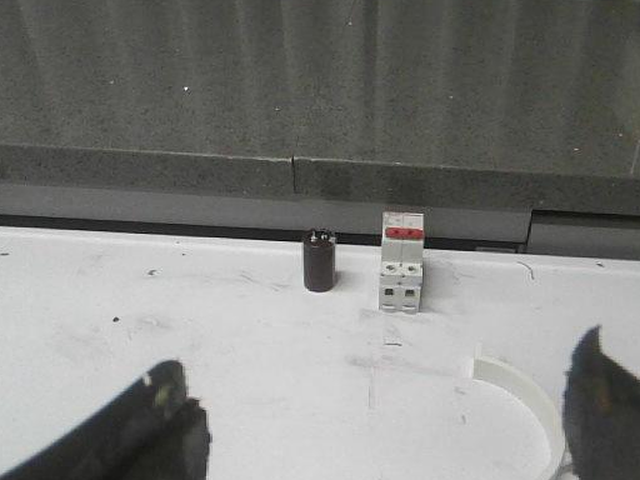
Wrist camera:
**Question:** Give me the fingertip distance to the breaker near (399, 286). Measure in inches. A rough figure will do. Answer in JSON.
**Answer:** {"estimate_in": 16}

